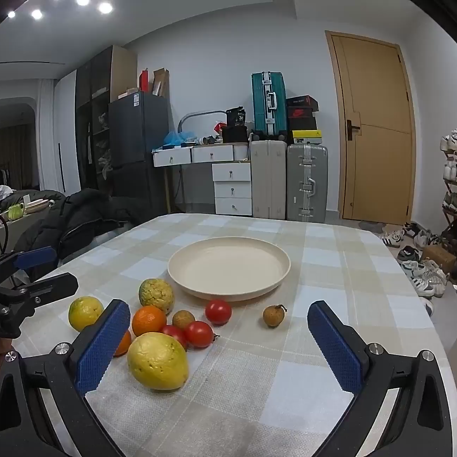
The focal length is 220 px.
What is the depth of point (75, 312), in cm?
19.9
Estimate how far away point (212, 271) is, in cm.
35.7
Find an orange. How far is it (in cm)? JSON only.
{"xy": [149, 318], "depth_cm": 20.5}
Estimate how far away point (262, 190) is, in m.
1.767
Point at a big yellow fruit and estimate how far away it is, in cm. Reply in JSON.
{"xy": [156, 359], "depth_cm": 14.4}
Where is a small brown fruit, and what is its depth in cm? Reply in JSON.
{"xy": [274, 315], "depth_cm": 22.5}
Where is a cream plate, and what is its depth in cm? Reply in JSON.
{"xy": [231, 269], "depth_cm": 36.2}
